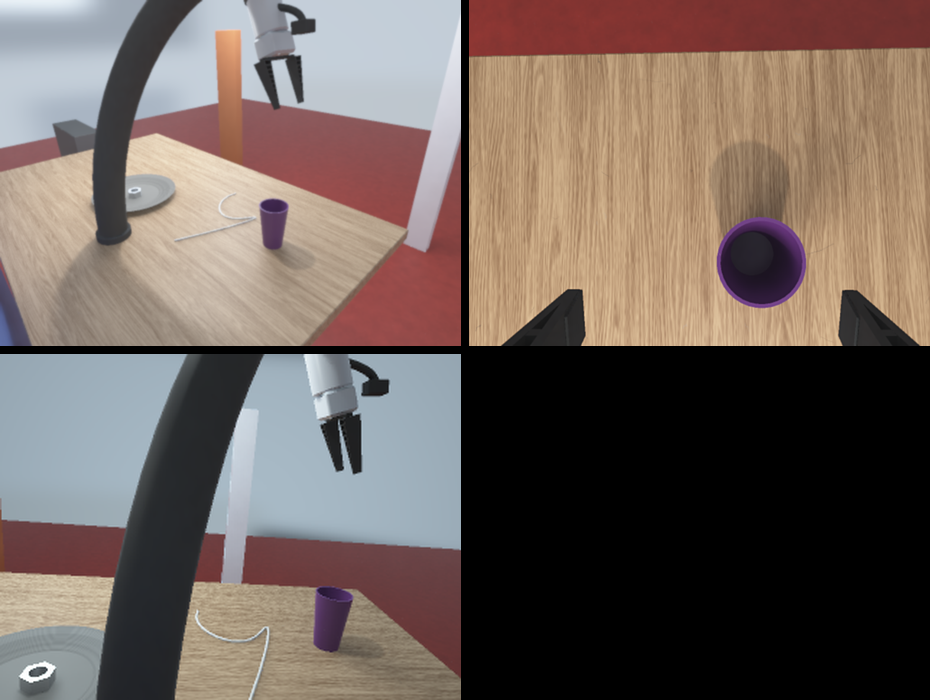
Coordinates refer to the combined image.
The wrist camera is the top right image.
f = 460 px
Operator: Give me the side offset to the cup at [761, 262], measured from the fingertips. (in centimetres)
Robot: 4.7 centimetres to the right.
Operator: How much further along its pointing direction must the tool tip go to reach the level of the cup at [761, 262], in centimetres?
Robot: Looks like 30.8 centimetres.
